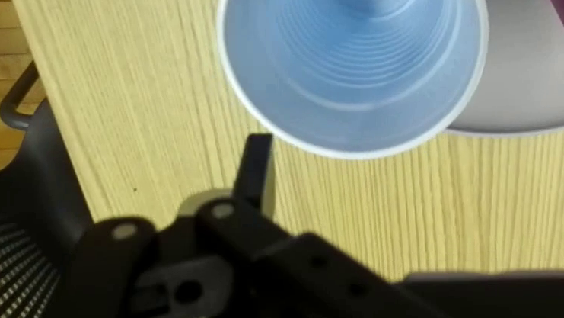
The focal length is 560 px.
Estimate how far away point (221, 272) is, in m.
0.112
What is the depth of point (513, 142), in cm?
33.2
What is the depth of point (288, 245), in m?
0.097
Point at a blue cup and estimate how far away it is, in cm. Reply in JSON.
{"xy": [353, 18], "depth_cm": 30.0}
